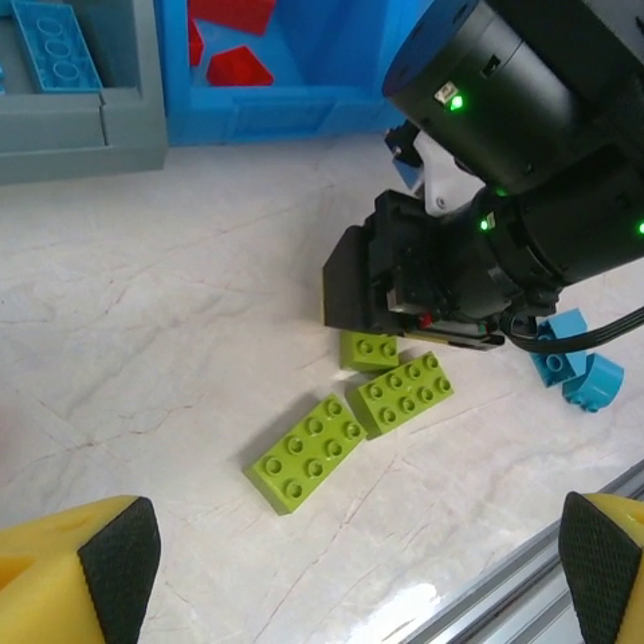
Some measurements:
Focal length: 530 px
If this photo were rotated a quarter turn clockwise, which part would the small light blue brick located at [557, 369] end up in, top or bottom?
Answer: bottom
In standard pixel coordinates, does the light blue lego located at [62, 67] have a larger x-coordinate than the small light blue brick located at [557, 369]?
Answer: no
